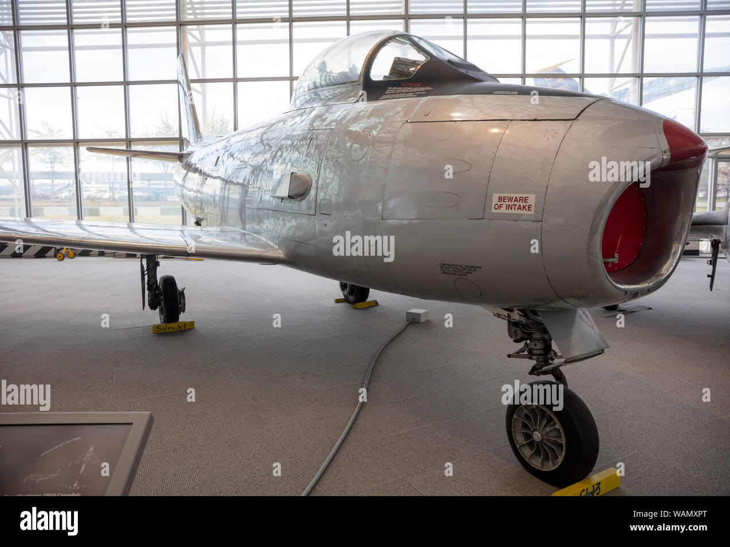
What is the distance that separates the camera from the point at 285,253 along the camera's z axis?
3701 millimetres

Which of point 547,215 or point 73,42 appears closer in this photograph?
point 547,215

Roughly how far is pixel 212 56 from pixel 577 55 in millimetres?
10506

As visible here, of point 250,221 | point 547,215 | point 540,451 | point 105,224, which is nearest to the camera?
point 547,215

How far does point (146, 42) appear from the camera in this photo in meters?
13.9

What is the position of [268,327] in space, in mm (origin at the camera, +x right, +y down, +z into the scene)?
(-1174, 660, 5813)

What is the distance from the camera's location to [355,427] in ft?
10.5

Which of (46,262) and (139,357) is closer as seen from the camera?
(139,357)

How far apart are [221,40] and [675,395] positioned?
1443cm

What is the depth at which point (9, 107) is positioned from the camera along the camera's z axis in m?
14.0

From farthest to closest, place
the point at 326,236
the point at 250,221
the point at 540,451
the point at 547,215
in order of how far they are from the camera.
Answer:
the point at 250,221, the point at 326,236, the point at 540,451, the point at 547,215

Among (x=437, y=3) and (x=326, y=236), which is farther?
(x=437, y=3)

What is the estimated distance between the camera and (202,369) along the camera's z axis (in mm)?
4324

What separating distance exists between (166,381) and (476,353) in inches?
114

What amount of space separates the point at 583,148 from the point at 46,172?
52.8 feet

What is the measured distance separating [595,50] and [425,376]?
1329 cm

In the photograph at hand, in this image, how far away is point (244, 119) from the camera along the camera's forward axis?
1378 centimetres

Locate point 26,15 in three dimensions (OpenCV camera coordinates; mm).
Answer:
(-9986, -7614, 14016)

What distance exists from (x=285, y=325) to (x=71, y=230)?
2518 mm

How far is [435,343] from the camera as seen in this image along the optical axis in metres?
5.13

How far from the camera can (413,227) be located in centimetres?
255

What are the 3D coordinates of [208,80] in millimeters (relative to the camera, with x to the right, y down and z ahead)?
(-4540, -5591, 13783)

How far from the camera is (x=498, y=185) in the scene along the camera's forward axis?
2230 millimetres
